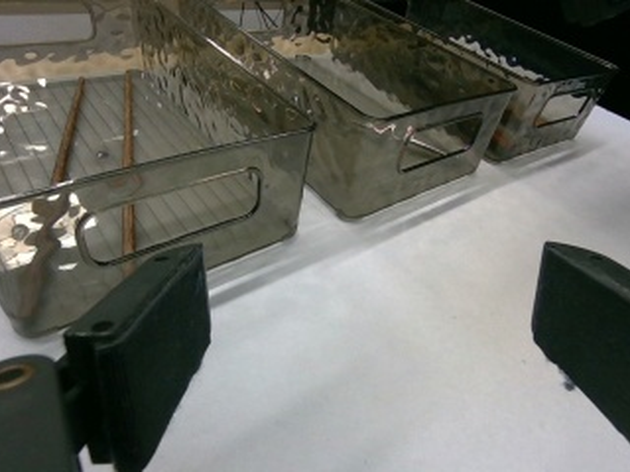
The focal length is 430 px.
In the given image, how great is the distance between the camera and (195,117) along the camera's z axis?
334 millimetres

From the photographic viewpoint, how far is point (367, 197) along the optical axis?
276mm

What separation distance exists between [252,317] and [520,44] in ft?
1.461

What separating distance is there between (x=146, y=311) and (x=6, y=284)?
0.438 ft

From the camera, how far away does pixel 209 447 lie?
168mm

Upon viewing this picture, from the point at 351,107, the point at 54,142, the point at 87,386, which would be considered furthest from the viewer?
the point at 54,142

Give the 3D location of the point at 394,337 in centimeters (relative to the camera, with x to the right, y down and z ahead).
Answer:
(4.2, 5.3, 22.0)

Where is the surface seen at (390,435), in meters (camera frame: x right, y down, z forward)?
(0.033, 0.086, 0.181)

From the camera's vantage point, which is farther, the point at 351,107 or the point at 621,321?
the point at 351,107

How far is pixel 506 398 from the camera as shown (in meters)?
0.201

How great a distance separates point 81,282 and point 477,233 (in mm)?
242

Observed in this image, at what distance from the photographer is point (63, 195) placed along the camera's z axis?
0.160 metres

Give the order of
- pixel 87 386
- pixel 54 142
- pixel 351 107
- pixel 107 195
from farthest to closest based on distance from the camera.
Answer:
pixel 54 142 → pixel 351 107 → pixel 107 195 → pixel 87 386

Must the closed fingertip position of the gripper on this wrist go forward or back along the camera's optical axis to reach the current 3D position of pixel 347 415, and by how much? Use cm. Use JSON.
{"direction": "forward", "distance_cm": 7.2}

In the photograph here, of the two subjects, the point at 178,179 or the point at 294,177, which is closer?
the point at 178,179

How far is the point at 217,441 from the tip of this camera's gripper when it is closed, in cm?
10.8

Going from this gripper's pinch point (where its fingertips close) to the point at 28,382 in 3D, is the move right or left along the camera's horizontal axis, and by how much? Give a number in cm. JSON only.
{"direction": "left", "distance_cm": 5.5}

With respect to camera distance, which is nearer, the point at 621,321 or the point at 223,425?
the point at 621,321

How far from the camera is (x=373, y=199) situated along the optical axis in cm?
28.2

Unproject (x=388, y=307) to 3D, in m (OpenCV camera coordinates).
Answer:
(0.041, 0.040, 0.234)

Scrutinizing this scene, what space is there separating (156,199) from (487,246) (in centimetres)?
21.9

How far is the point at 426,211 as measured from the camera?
307 millimetres

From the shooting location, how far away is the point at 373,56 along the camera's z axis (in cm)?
42.7

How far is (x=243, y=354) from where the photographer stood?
20.1 cm

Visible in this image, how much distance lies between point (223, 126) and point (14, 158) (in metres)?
0.133

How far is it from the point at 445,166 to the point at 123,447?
0.290 meters

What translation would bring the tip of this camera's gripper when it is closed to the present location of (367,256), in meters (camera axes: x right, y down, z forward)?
(0.017, 0.005, 0.150)
